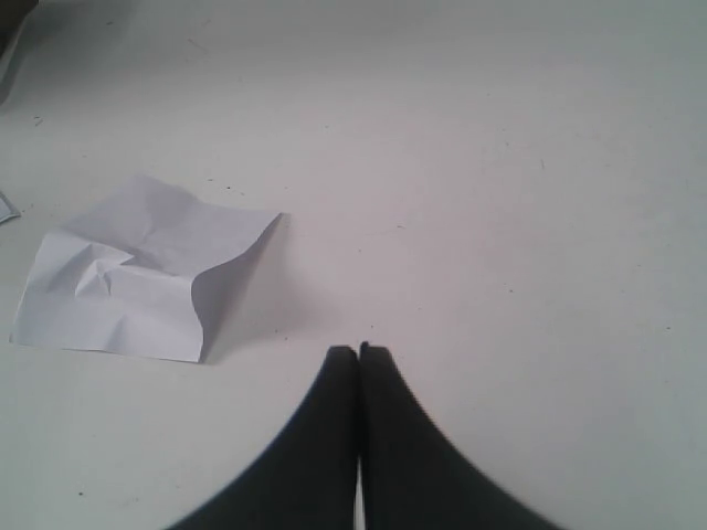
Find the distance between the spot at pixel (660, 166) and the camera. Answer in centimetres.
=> Its depth is about 38.6 centimetres.
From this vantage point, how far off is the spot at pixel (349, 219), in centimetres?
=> It's 35.1 centimetres away.
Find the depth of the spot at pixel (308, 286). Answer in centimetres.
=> About 31.0 centimetres.
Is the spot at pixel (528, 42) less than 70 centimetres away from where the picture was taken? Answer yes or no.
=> yes
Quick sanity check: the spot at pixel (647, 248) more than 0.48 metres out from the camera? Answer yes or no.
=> no
